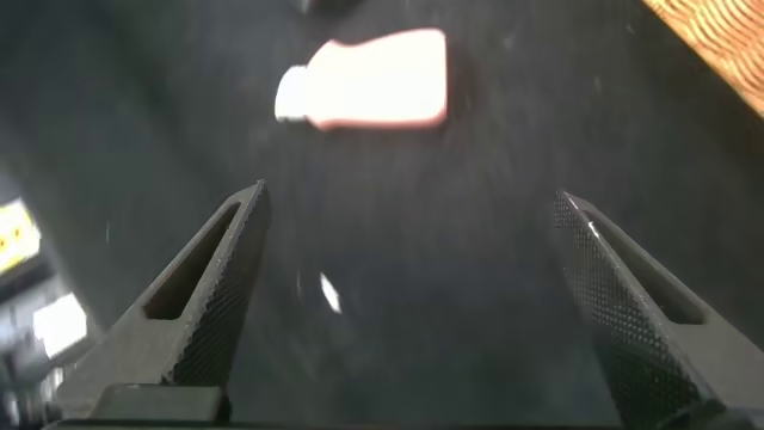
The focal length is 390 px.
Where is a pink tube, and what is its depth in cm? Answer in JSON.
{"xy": [376, 93], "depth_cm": 24.8}
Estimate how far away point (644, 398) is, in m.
0.080
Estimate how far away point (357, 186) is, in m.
0.275
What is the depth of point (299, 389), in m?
0.282
